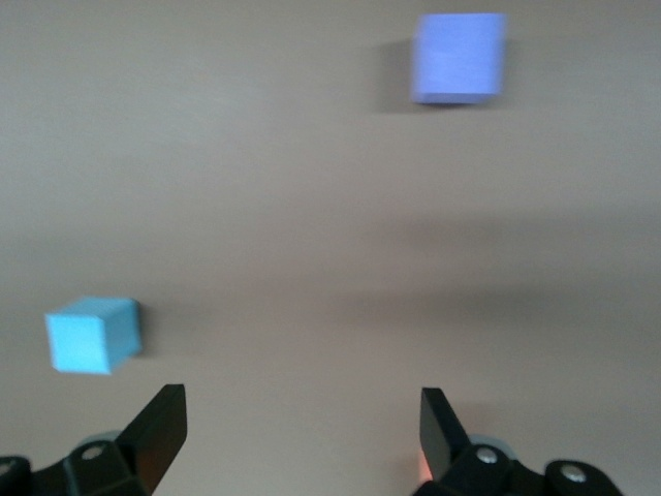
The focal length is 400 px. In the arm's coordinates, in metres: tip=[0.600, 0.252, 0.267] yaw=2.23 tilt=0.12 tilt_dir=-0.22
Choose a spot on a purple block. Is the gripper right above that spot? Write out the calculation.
Purple block: at (459, 58)
Where the gripper would land: (344, 256)
Gap right in the picture ≈ 0.097 m
Gap up in the picture ≈ 0.179 m
Picture right, in the arm's axes = (cos(yaw), sin(yaw)) = (cos(2.23), sin(2.23)) = (-0.612, 0.790)
Picture up, in the arm's axes = (-sin(yaw), cos(yaw)) = (-0.790, -0.612)
Move = gap right · picture right + gap up · picture up = 0.097 · (-0.612, 0.790) + 0.179 · (-0.790, -0.612) = (-0.201, -0.033) m
Target = tip + move = (0.600, 0.252) + (-0.201, -0.033) = (0.399, 0.219) m
Length of the move = √((-0.201)² + (-0.033)²) = 0.204 m
Lined up (within 0.02 m)? 0.204 ≥ 0.02, so no
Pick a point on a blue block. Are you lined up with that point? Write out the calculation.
Blue block: at (91, 333)
Where the gripper would land: (344, 256)
Gap right in the picture ≈ -0.259 m
Gap up in the picture ≈ -0.073 m
Picture right, in the arm's axes = (cos(yaw), sin(yaw)) = (cos(2.23), sin(2.23)) = (-0.612, 0.790)
Picture up, in the arm's axes = (-sin(yaw), cos(yaw)) = (-0.790, -0.612)
Move = gap right · picture right + gap up · picture up = -0.259 · (-0.612, 0.790) + (-0.073) · (-0.790, -0.612) = (0.216, -0.160) m
Target = tip + move = (0.600, 0.252) + (0.216, -0.160) = (0.816, 0.092) m
Length of the move = √(0.216² + (-0.160)²) = 0.269 m
Lined up (within 0.02 m)? 0.269 ≥ 0.02, so no
